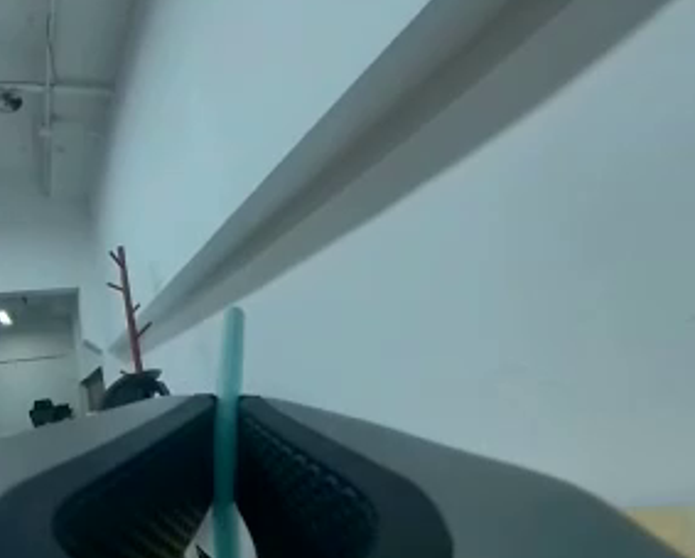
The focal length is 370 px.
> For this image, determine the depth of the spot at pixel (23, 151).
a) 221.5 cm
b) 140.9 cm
a)
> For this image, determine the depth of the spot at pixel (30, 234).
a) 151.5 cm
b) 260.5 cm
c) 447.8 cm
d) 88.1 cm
b)
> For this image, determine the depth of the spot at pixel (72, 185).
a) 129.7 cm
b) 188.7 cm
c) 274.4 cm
c)
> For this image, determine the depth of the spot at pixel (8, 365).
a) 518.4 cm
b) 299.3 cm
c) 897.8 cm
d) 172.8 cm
a)
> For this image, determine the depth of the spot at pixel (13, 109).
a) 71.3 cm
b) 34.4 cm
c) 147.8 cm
c)
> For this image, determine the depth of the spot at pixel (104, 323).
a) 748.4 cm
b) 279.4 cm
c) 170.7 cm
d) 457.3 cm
b)
